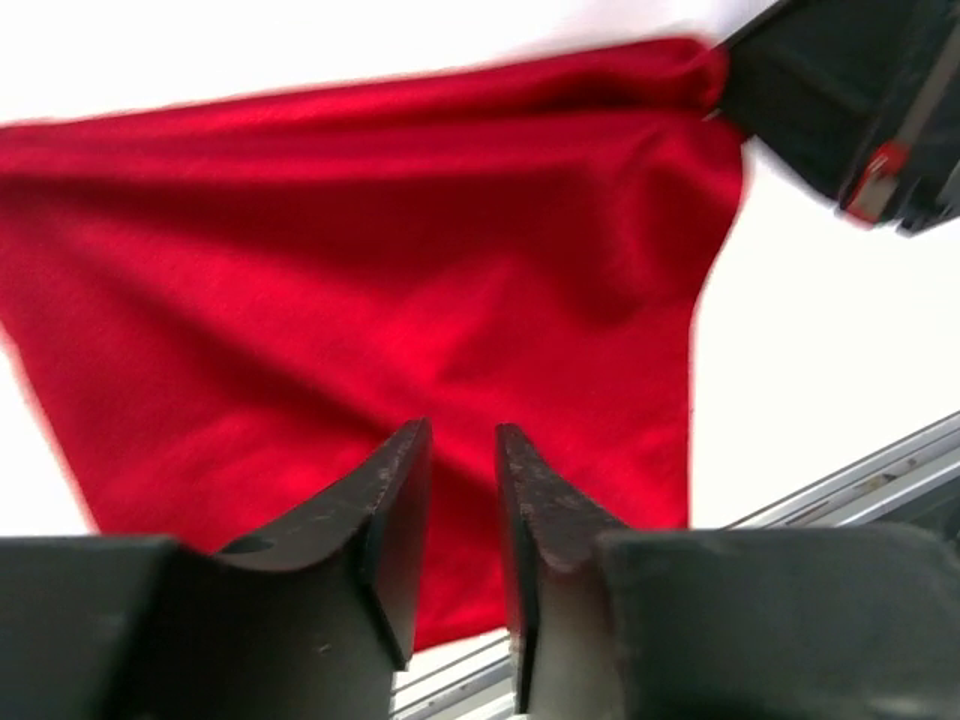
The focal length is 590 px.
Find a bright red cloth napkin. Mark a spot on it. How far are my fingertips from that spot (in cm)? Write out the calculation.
Where the fingertips would meet: at (461, 432), depth ~ 14.9 cm
Bright red cloth napkin: at (255, 284), depth ~ 18.8 cm
Forward = object depth - fingertip depth = 18.8 - 14.9 = 3.9 cm
Right of the fingertips ~ -6.8 cm
Down from the fingertips ~ -4.3 cm
Straight-line distance = sqrt(forward**2 + right**2 + down**2) = sqrt(3.9**2 + (-6.8)**2 + (-4.3)**2) = 8.9 cm
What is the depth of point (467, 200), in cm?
19.2
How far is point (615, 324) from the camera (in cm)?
22.8
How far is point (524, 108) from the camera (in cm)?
19.0
